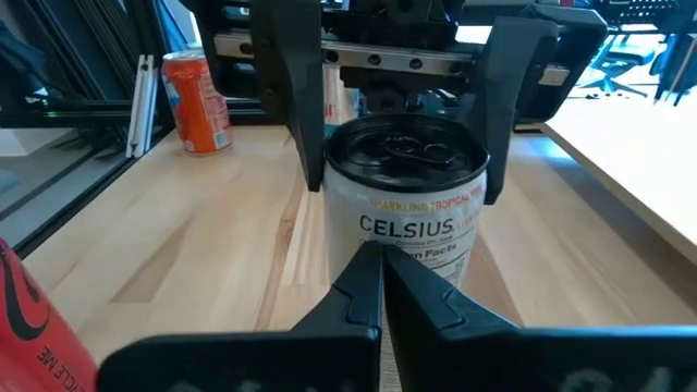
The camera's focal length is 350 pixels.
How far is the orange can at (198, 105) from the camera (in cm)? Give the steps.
Actual size ≈ 12.2 cm
Edge pixels: (183, 52), (211, 152)
Size in the image = √((211 − 183)² + (152 − 52)²) = 104 px
Depth = focal length × actual size ÷ size in the image = 350 × 12.2 ÷ 104 = 41.1 cm
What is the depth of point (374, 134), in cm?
12.7
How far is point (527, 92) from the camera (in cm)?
16.3
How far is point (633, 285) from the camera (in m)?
0.270
